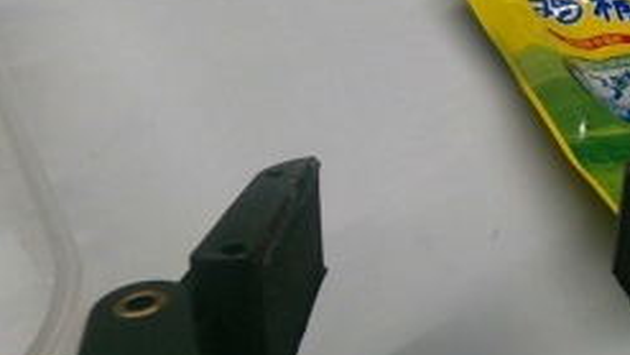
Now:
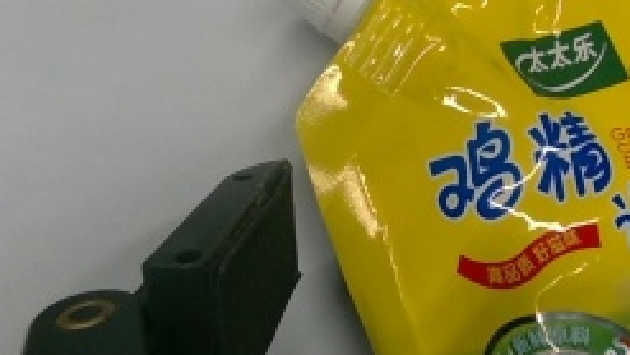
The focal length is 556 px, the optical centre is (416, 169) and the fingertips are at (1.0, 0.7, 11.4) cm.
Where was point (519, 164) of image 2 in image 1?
[580, 4]
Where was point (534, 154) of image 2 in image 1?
out of view
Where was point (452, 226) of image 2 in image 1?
[543, 21]
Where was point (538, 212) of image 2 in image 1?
[594, 24]
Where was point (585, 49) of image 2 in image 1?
out of view
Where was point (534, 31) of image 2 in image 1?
out of view
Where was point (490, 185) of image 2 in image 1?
[563, 10]
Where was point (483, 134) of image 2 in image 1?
out of view
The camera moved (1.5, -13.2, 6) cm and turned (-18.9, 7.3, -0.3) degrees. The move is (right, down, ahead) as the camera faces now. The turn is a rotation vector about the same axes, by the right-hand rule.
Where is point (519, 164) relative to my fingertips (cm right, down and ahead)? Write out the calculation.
In image 1: (580, 4)
Lens distortion: small
With the camera's turn undone = (580, 4) rotated by (18.9, -7.3, 0.3) degrees = (528, -216)
Disparity in y = -216 - 164 = -380 px
Pixels from centre = -216 - 169 = -385 px
Depth = (focal length · move down - pixels from centre · move ahead) / disparity = (556 · (-13.2) - (-385) · 6) / (-380) = (-7339.2 - (-2310)) / (-380) = -5029.2 / (-380) = 13.2 cm
Right of the camera = (x - centre x) · depth / focal length = (519 - 416) · 13.2 / 556 = 2.4 cm
Down from the camera = (y - centre y) · depth / focal length = (164 - 169) · 13.2 / 556 = -0.1 cm
Offset = (right, down, depth) - fingertips = (2.4, -0.1, 13.2) - (1.0, 0.7, 11.4) = (1.4, -0.8, 1.8) cm
Between the fingers? no
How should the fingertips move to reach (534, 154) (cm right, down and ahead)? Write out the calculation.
In image 1: out of view, so can't triangulate
Depth by eye ≈ 13.4 cm
Right of the camera = (x - centre x) · depth / focal length = (534 - 416) · 13.4 / 556 = 2.8 cm
Down from the camera = (y - centre y) · depth / focal length = (154 - 169) · 13.4 / 556 = -0.4 cm
Offset = (right, down, depth) - fingertips = (2.8, -0.4, 13.4) - (1.0, 0.7, 11.4) = (1.8, -1.1, 2.0) cm
Between the fingers? no
